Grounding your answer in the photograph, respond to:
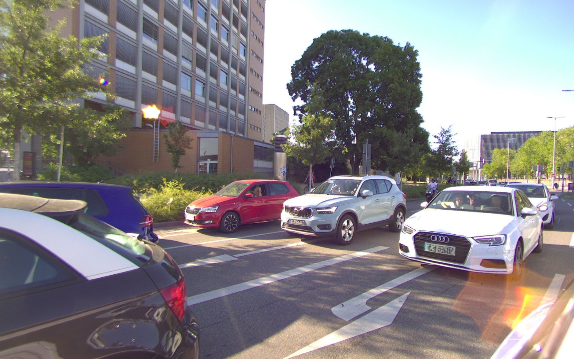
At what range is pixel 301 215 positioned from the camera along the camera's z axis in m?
7.10

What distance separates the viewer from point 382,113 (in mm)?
31331

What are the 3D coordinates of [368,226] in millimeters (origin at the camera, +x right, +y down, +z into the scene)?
(2078, 1150, 7827)

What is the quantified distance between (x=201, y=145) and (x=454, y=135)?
85.4 feet

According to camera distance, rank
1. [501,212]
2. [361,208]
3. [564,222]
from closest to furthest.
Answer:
[501,212], [361,208], [564,222]

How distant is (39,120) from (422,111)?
34.6 meters

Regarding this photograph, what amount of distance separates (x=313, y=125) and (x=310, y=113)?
78 centimetres

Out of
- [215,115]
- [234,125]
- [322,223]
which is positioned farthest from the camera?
[234,125]

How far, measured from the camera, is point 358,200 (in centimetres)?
751

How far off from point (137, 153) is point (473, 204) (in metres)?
29.0

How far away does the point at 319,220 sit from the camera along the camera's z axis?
6.86 m

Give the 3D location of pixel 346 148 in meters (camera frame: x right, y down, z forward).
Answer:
(6.91, -3.52, 35.41)

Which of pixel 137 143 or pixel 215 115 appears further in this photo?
pixel 215 115

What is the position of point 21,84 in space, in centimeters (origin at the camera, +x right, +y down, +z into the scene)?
(-686, -236, 768)

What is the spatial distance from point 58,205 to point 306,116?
46.1 feet

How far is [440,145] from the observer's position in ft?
107

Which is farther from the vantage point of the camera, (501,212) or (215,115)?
(215,115)

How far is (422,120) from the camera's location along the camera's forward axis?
33720 mm

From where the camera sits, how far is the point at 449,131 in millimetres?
32869

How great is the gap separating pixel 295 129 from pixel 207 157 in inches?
572

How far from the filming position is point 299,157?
15998 mm

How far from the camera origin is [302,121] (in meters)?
15.6

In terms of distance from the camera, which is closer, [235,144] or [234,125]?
[235,144]
